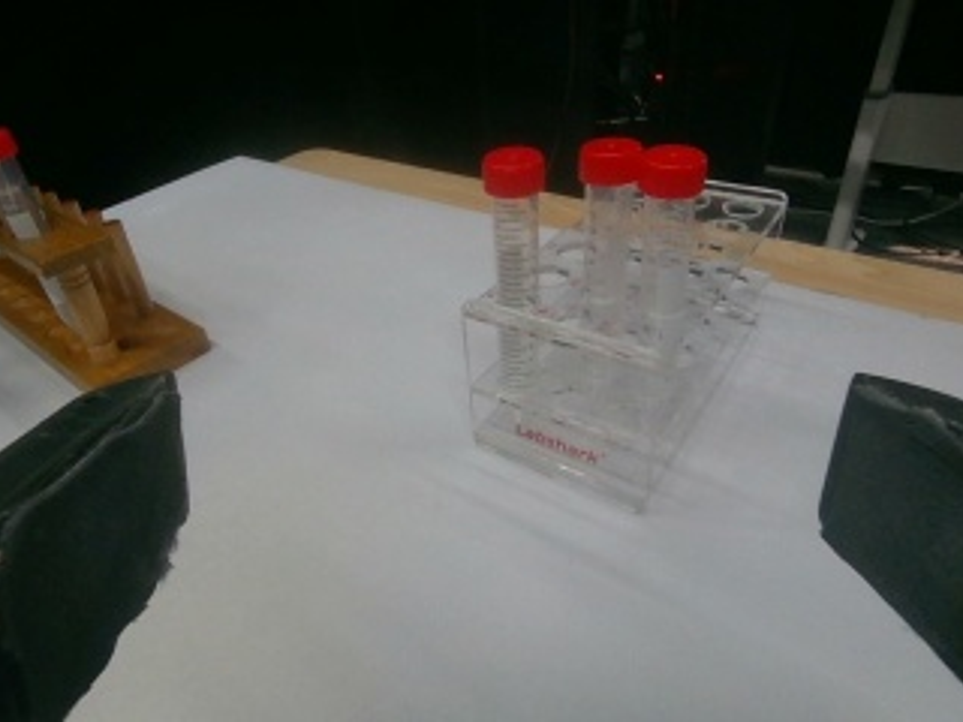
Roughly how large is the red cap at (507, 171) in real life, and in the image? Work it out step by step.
Actual size ≈ 2.0 cm
Endpoints: (483, 171), (543, 171)
Size in pixels = 543 − 483 = 60 px
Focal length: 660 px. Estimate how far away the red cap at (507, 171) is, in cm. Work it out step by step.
Distance from the camera = focal length × actual size ÷ size in pixels = 660 × 2.0 ÷ 60 = 22.0 cm
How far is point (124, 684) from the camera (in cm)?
21.7
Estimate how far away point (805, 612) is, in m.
0.21
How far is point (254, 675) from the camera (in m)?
0.21
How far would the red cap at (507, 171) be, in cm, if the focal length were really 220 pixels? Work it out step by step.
Distance from the camera = focal length × actual size ÷ size in pixels = 220 × 2.0 ÷ 60 = 7.3 cm
